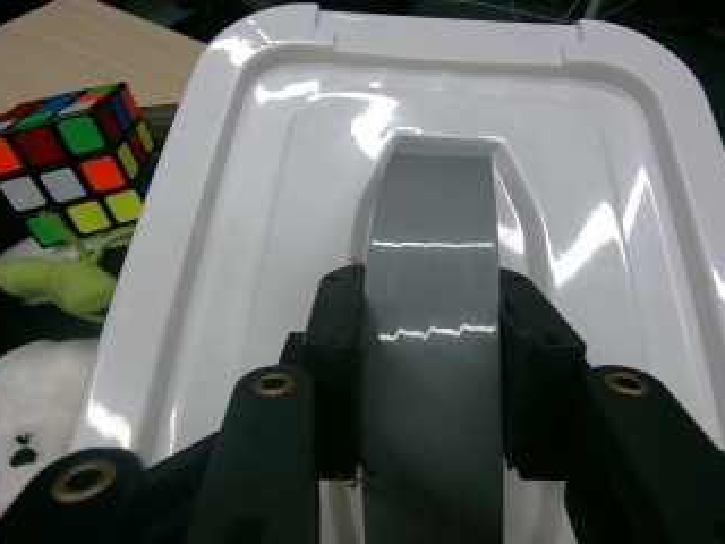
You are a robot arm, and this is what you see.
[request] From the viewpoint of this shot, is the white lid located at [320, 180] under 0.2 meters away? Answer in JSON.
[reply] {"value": true}
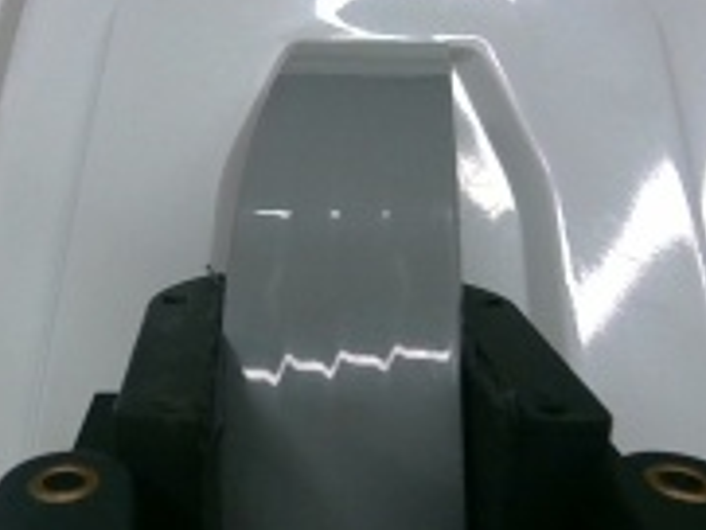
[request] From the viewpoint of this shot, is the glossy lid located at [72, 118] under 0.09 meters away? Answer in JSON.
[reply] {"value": false}
